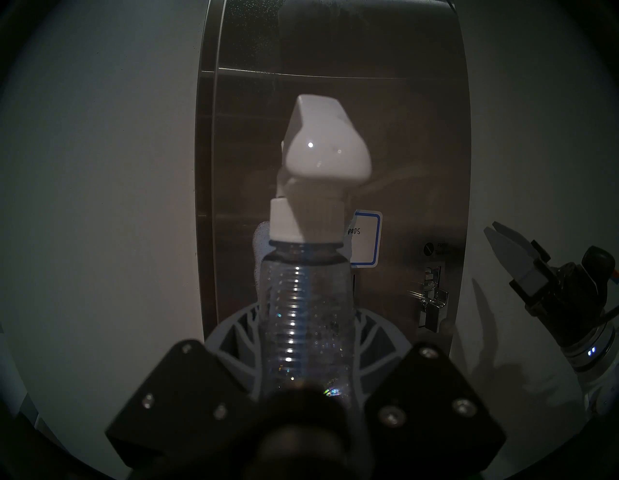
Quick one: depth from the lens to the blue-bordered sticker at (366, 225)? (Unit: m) Approximately 0.237 meters
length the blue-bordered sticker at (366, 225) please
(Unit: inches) Approximately 2.3 inches
